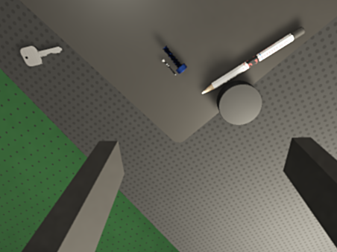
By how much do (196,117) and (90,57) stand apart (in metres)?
0.173

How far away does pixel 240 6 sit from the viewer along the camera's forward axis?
244 millimetres

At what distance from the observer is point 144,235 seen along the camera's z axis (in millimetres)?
1470

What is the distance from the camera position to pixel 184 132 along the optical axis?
32.3 centimetres

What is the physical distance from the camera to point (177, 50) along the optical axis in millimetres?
273

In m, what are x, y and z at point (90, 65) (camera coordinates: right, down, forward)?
(-0.109, -0.086, 0.295)

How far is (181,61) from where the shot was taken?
0.913 ft

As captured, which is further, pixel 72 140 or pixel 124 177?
pixel 124 177

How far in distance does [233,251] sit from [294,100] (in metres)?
0.358

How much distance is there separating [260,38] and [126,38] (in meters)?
0.175

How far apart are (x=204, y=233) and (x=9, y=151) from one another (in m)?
1.304

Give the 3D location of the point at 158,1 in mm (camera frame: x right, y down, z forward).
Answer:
(-11, -154, 252)

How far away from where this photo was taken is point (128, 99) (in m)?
0.310

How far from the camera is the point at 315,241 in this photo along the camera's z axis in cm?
40.1

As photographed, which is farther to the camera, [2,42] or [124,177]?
[124,177]

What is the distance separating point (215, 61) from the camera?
273 mm
